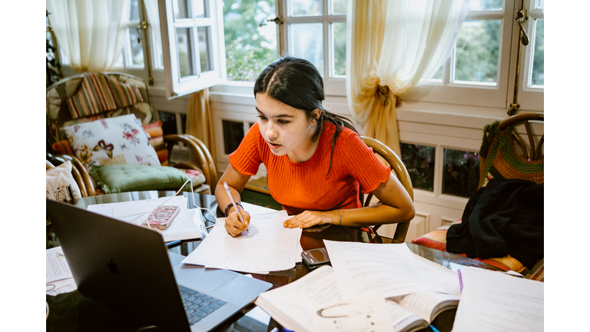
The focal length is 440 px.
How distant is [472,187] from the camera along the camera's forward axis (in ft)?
7.54

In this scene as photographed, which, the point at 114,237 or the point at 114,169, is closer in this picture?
the point at 114,237

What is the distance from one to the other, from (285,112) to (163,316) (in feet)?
2.27

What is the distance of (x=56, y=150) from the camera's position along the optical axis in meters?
2.59

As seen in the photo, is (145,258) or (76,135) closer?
(145,258)

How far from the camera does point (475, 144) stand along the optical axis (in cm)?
215

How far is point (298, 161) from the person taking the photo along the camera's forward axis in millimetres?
1483

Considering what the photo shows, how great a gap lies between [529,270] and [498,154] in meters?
0.60

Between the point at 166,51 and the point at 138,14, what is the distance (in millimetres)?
1130

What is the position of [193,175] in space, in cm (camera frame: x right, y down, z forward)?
(-59, 6, 257)

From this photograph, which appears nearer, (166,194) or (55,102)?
(166,194)

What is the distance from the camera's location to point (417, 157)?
2.43 metres

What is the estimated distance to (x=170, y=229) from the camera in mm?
1261

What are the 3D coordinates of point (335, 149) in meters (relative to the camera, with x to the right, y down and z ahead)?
(0.13, -0.05, 1.43)

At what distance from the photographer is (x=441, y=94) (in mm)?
2264

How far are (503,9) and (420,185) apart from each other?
0.98 meters

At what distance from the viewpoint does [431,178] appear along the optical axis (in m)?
2.44

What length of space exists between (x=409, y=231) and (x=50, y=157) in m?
1.95

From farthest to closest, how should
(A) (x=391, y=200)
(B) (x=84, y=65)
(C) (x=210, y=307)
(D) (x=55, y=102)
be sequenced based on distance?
(B) (x=84, y=65), (D) (x=55, y=102), (A) (x=391, y=200), (C) (x=210, y=307)

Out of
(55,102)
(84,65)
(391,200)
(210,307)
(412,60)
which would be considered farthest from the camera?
(84,65)

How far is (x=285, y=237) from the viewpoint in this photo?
46.9 inches

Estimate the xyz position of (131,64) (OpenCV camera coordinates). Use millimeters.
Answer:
(-1327, -821, 3596)

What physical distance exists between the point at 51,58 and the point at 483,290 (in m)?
4.04
